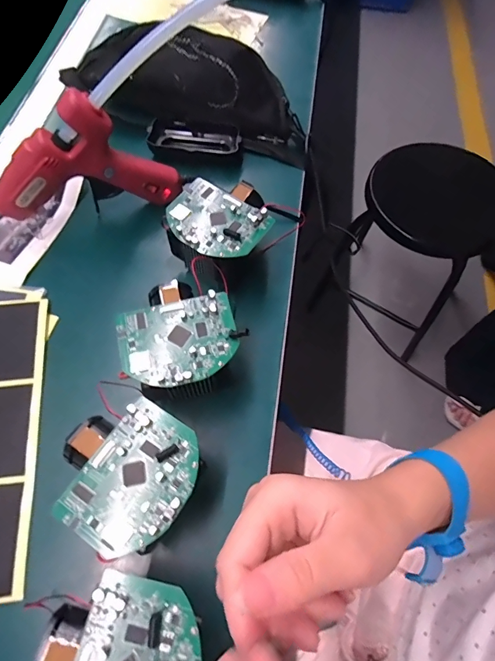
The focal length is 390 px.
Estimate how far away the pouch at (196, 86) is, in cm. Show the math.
Endpoints: (59, 72), (289, 104)
Real size ≈ 28.4 cm
Size in pixels = √((289 − 59)² + (104 − 72)²) = 232 px
Distance = focal length × real size / size in pixels = 390 × 28.4 / 232 = 47.7 cm
